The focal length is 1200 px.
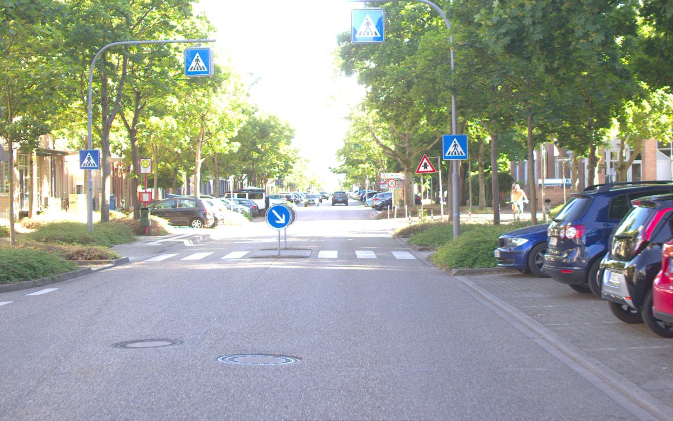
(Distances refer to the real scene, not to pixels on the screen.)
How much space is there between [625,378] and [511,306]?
6.44 metres

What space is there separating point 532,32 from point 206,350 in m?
8.70

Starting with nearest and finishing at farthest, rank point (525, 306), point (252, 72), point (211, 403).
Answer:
point (211, 403), point (525, 306), point (252, 72)

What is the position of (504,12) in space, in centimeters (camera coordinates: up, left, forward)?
(289, -256, 1803)

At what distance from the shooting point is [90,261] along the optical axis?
1121 inches

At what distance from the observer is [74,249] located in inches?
1140

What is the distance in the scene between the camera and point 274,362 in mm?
10998

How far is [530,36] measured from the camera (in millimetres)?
18411

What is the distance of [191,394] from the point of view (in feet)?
29.7

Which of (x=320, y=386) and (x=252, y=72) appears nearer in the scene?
(x=320, y=386)

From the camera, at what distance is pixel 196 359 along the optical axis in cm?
1096

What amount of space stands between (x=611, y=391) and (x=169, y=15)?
36475 millimetres

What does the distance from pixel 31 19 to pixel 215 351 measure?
14.2 meters

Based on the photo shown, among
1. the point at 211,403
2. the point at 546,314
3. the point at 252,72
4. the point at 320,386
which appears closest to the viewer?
the point at 211,403

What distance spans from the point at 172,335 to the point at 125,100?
3231 cm

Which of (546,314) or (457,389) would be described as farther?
(546,314)

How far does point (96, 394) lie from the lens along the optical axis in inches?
363

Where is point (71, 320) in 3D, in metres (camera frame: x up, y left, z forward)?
(-1.43, 3.30, 15.11)

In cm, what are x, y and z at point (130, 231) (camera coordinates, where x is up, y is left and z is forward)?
(-81, 669, 3953)

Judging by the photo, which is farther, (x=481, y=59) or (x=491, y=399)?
(x=481, y=59)

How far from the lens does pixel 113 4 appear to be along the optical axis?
37.3m

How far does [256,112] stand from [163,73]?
33.4m

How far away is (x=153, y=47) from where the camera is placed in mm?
38696
